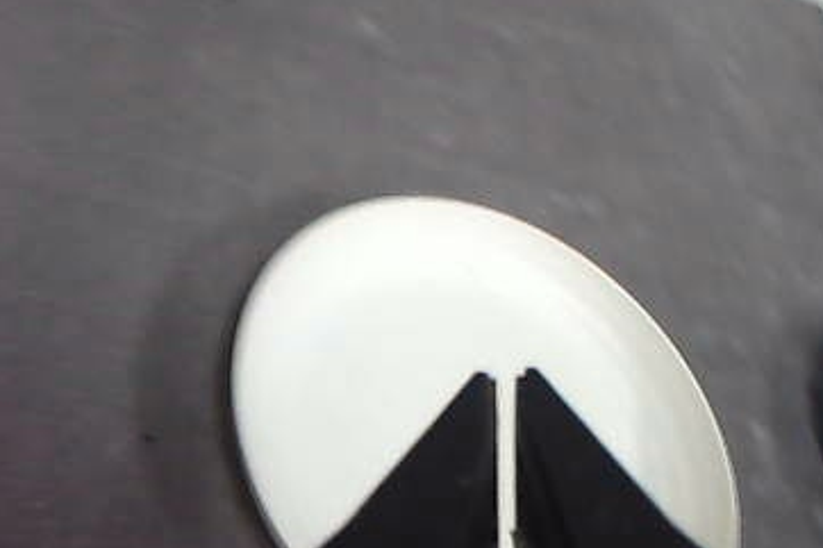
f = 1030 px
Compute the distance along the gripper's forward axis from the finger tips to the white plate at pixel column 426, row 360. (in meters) ~0.245 meters
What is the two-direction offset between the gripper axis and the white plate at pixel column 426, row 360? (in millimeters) 33 millimeters left / 146 millimeters down
